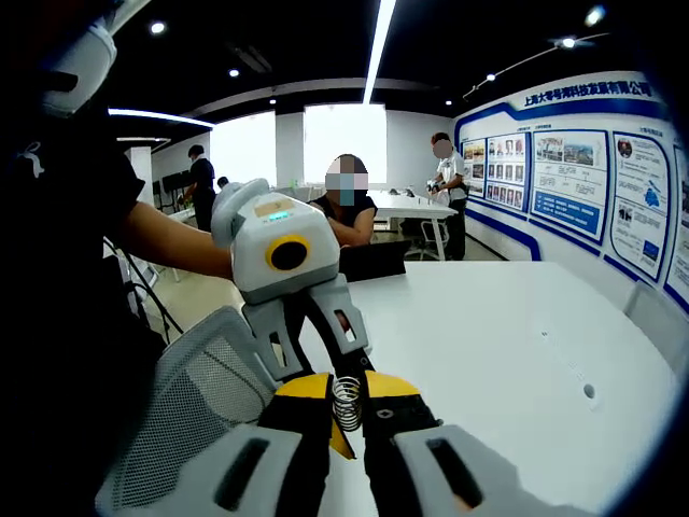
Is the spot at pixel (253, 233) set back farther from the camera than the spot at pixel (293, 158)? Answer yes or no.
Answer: No
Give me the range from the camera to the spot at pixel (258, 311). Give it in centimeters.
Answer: ~15.7 centimetres
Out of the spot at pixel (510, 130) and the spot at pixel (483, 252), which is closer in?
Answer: The spot at pixel (510, 130)
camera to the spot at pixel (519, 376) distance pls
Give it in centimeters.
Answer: ~30.4 centimetres
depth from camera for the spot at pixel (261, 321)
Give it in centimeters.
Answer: ~15.3 centimetres
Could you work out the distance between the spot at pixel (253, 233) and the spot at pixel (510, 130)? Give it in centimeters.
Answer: ~362.7 centimetres
